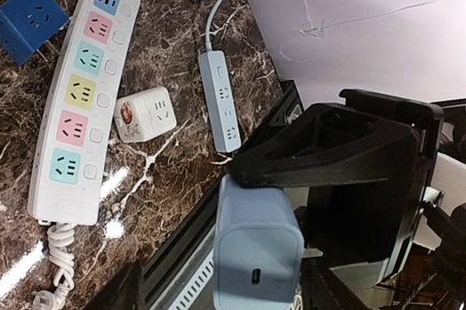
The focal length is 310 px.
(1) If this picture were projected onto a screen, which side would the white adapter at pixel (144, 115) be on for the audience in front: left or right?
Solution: left
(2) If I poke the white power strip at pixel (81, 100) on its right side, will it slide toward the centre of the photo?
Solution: no
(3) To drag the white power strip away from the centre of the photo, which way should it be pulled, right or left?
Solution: left
